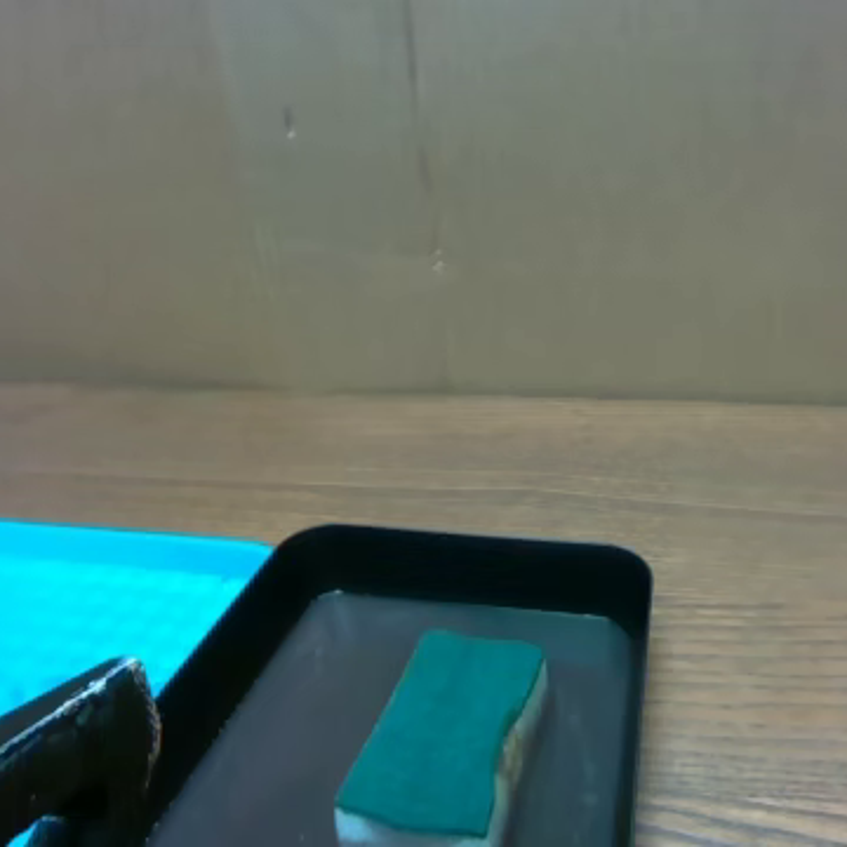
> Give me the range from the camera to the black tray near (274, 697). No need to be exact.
Roughly 345mm.
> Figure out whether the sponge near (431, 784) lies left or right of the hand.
Left.
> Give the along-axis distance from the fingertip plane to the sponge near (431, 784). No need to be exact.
Roughly 115mm.
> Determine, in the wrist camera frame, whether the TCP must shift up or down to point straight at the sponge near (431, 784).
Down.
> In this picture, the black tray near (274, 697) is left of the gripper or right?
Left.
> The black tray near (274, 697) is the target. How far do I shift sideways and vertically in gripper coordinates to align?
111mm to the left, then 186mm down.
